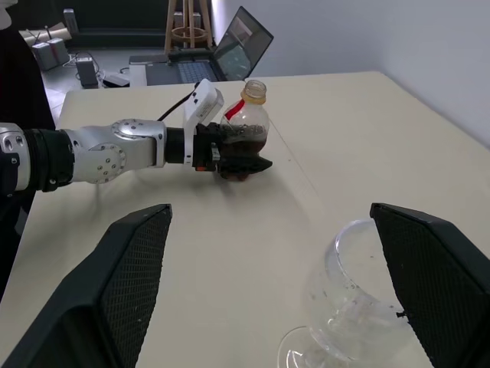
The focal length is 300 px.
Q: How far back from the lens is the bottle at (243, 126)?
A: approx. 40.2 centimetres
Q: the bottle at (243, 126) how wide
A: approx. 6.3 centimetres
